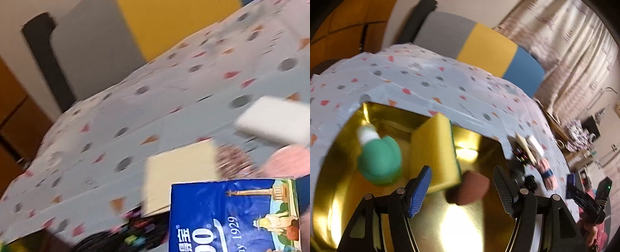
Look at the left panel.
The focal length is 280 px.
Prompt: Is pixel (258, 131) set back farther from the camera than pixel (131, 13)?
Response: Nope.

Prompt: camera to pixel (222, 228) distance pls
Tell me briefly.
Response: Roughly 98 mm from the viewpoint.

Prompt: depth from camera for pixel (18, 120)
Tell me briefly.
Response: Around 1480 mm.

Prompt: Give me the depth of pixel (159, 62). Answer in a sentence.
Response: I'd estimate 938 mm.

Prompt: What's the camera depth reading for pixel (3, 62)? Tell me briefly.
Response: About 1514 mm.

Prompt: What's the distance to pixel (202, 233) from the camera position? Tell me briefly.
Response: Around 100 mm.

Prompt: What is the Euclidean distance between pixel (222, 228) and pixel (202, 233)? Answer in a sentence.
Response: It's about 8 mm.

Prompt: Give the 3D distance separating pixel (258, 131) and pixel (18, 120). Tell me briefly.
Response: About 1482 mm, straight-line.

